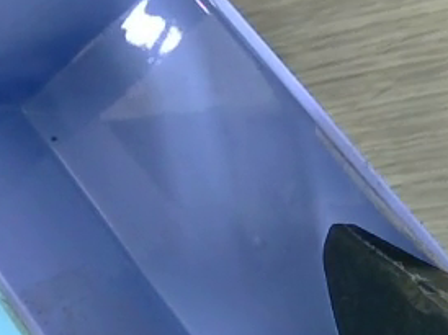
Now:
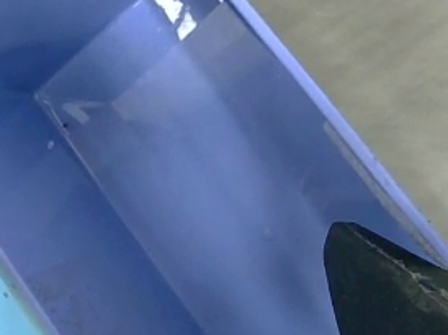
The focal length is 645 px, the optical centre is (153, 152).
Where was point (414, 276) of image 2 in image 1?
on the gripper
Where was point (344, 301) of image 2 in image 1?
on the gripper
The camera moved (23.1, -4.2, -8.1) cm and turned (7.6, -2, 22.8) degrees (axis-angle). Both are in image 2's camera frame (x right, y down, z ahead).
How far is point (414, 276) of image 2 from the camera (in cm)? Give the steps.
Same point in image 1: it moves with the camera, so can't triangulate
Estimated depth ≈ 10.6 cm
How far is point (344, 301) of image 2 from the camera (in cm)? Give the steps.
Same point in image 1: it moves with the camera, so can't triangulate
Estimated depth ≈ 13.9 cm
